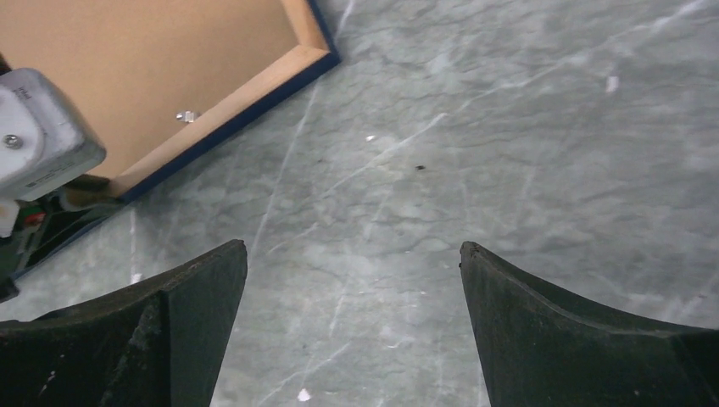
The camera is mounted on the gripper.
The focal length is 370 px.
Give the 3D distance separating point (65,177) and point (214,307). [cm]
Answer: 10.8
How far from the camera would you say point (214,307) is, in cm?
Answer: 11.8
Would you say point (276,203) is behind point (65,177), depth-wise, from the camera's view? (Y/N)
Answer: Y
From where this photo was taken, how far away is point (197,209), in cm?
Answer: 28.1
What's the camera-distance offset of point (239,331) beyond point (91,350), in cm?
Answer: 20.6
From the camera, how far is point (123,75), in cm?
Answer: 29.0
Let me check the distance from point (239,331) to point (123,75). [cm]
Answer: 22.1
